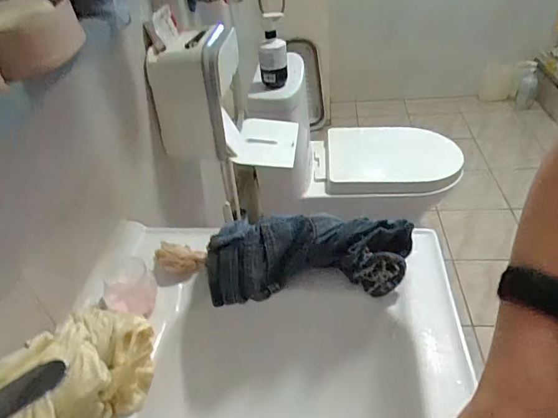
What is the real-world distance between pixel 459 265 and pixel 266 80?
38.04 inches

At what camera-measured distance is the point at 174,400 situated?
55.3cm

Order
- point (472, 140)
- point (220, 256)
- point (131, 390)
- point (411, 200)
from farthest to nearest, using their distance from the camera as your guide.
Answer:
point (472, 140) > point (411, 200) > point (220, 256) > point (131, 390)

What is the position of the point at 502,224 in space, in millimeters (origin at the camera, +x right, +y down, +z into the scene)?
(882, 63, 1679)

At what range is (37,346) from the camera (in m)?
0.43

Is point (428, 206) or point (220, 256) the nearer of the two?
point (220, 256)

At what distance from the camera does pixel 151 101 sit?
0.77m

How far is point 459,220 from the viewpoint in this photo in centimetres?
167.8

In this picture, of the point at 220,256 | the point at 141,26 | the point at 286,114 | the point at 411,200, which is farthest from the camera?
the point at 411,200

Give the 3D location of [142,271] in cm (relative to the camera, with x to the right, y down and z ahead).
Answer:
(-17.7, 8.1, 55.3)

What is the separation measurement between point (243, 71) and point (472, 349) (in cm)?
108.6

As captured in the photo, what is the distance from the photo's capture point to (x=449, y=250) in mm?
1585

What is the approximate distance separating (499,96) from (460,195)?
3.255 feet

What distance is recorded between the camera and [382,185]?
131.7 cm

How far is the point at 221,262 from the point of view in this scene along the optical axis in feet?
1.76

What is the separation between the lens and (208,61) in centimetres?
72.9

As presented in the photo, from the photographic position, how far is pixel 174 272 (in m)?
0.58

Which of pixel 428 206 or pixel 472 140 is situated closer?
pixel 428 206

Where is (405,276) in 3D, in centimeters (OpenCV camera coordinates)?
(16.1, 8.6, 54.4)

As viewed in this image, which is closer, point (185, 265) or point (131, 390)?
point (131, 390)

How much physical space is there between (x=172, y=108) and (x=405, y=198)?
2.605 feet

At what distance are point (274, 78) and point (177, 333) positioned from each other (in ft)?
2.68

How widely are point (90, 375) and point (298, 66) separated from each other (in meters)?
1.16
